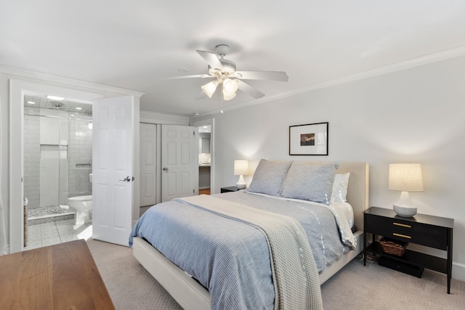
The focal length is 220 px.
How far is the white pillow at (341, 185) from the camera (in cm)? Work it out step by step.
Endpoints: (342, 173), (338, 202)
Real span ~ 37.3 cm
Span in pixels = sqrt((342 - 338)**2 + (202 - 173)**2) = 29 px
Distance = focal length * real span / span in pixels = 220 * 37.3 / 29 = 283.0 cm
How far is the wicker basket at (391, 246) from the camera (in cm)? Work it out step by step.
Endpoints: (378, 241), (406, 248)
Real span ~ 31.5 cm
Span in pixels = sqrt((406 - 378)**2 + (248 - 241)**2) = 29 px
Distance = focal length * real span / span in pixels = 220 * 31.5 / 29 = 239.0 cm
